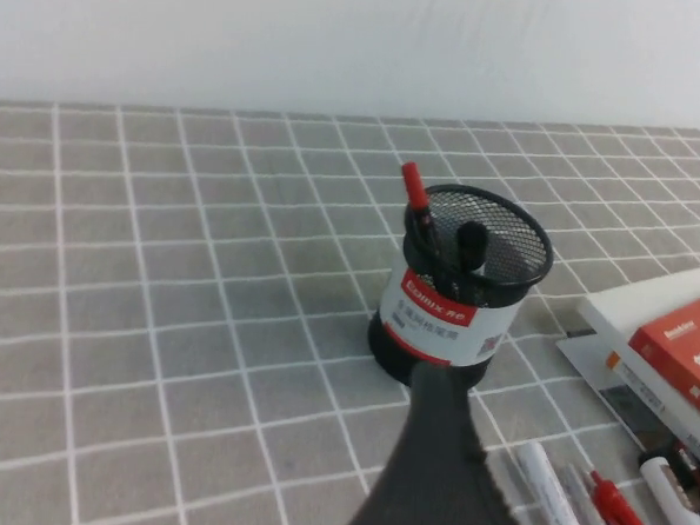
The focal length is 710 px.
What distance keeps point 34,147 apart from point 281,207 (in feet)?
0.63

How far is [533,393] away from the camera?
0.47 metres

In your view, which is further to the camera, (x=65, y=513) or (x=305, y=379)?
(x=305, y=379)

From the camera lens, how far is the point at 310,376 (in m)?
0.44

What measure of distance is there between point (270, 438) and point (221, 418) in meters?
0.03

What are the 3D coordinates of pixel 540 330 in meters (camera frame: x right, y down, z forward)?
(0.138, 0.049, 0.518)

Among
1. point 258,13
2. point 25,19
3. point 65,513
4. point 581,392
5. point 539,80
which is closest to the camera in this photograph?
point 65,513

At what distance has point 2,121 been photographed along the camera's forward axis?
562 millimetres

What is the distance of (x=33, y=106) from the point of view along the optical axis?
586 mm

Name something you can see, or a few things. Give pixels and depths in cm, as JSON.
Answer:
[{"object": "pen holder", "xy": [467, 280], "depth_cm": 39.5}, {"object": "black-capped pen", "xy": [472, 243], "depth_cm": 40.1}]

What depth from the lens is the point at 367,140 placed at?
660 mm

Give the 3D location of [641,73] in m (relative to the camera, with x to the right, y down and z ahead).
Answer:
(0.314, -0.204, 0.777)

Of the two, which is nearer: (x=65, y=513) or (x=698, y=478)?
(x=65, y=513)

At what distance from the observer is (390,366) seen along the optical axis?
1.484ft

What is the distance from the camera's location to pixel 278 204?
56.1 centimetres

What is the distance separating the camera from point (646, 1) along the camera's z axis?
0.71 meters

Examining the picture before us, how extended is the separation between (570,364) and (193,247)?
27.6 centimetres

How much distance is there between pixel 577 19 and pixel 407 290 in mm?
424
